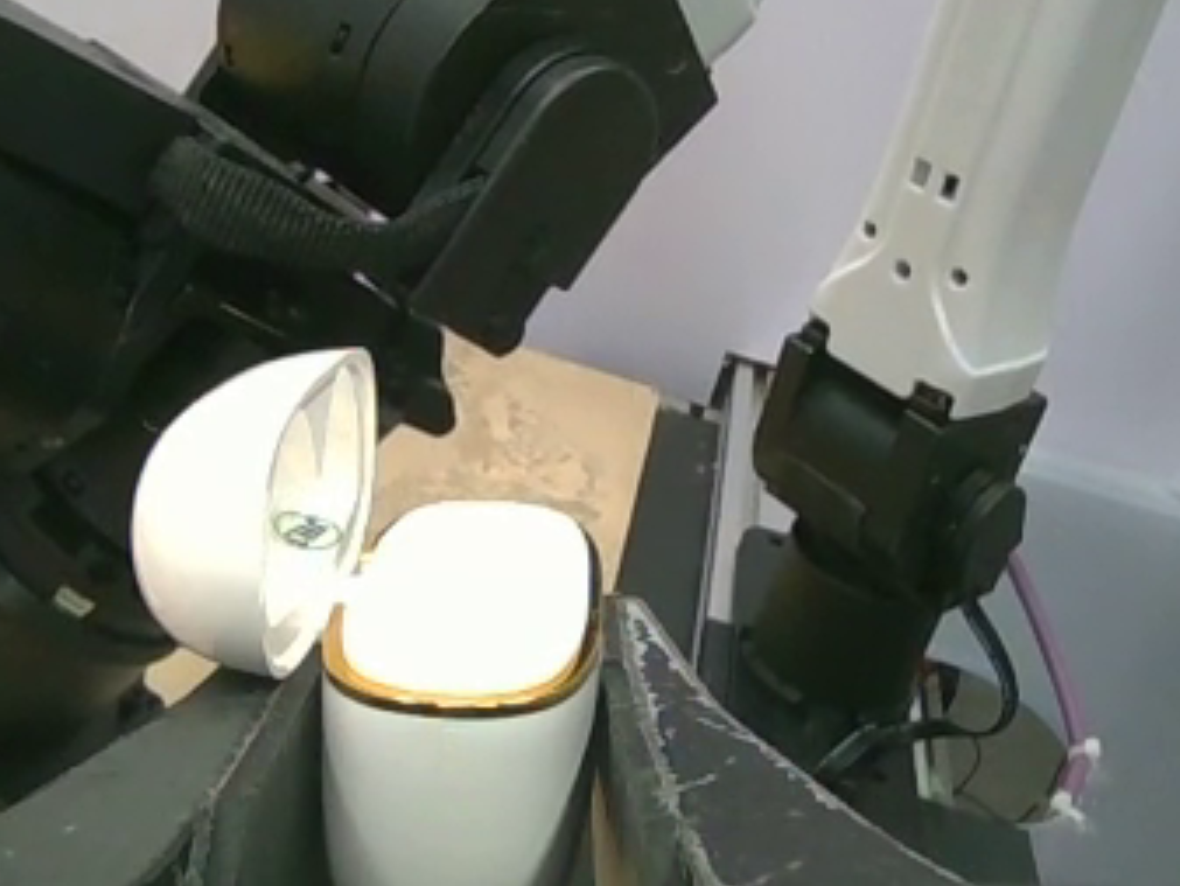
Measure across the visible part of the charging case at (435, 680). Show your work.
Physical size ≈ 4.9 cm
Endpoints: (244, 375), (563, 882)
Size in the image = √((563 − 244)² + (882 − 375)²) = 599 px
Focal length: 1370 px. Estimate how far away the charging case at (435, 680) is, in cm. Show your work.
Distance from the camera = focal length × physical size / size in the image = 1370 × 4.9 / 599 = 11.2 cm
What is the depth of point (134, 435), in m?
0.22
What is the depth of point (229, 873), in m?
0.08
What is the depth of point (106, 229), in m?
0.20
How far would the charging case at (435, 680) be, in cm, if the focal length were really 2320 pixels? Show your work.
Distance from the camera = focal length × physical size / size in the image = 2320 × 4.9 / 599 = 19.0 cm
